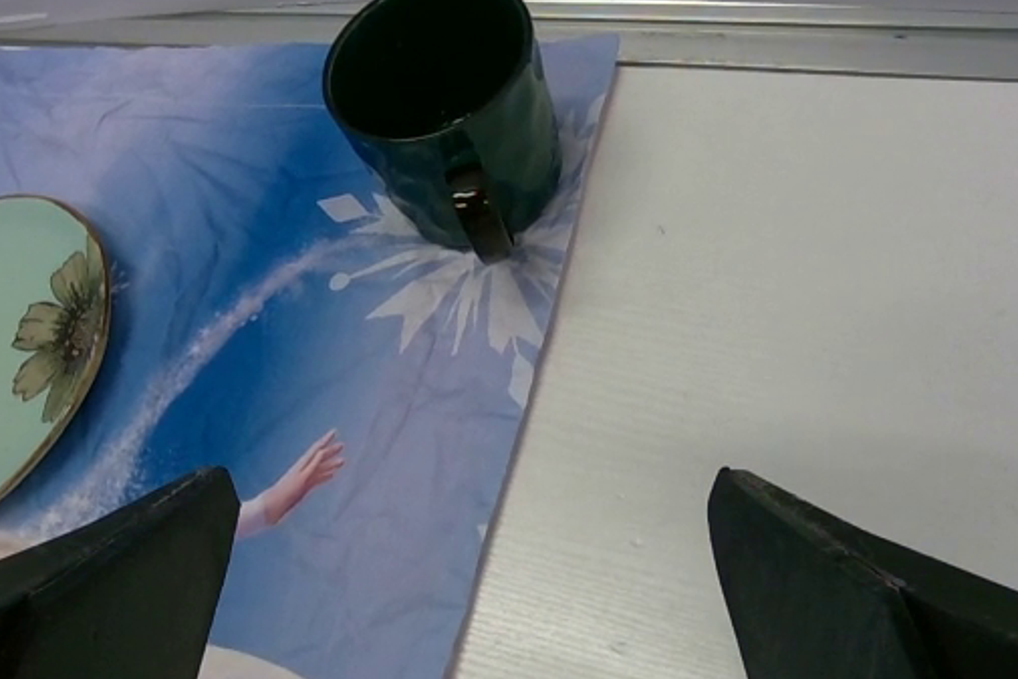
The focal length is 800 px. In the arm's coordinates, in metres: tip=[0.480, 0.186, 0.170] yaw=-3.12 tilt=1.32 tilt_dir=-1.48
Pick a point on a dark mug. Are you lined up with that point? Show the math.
Dark mug: pixel (436, 93)
Spot straight below the gripper: (593, 620)
Gap right in the image ~ -0.051 m
Gap up in the image ~ 0.232 m
Image right, in the arm's axes = (cos(yaw), sin(yaw)) = (cos(-3.12), sin(-3.12)) = (-1.000, -0.022)
Image up, in the arm's axes = (-sin(yaw), cos(yaw)) = (0.022, -1.000)
Move = gap right * image right + gap up * image up = -0.051 * (-1.000, -0.022) + 0.232 * (0.022, -1.000) = (0.056, -0.231) m
Target = tip + move = (0.480, 0.186) + (0.056, -0.231) = (0.536, -0.045) m
Distance to move = sqrt(0.056**2 + (-0.231)**2) = 0.238 m
Lined up (within 0.02 m)? 0.238 >= 0.02, so no
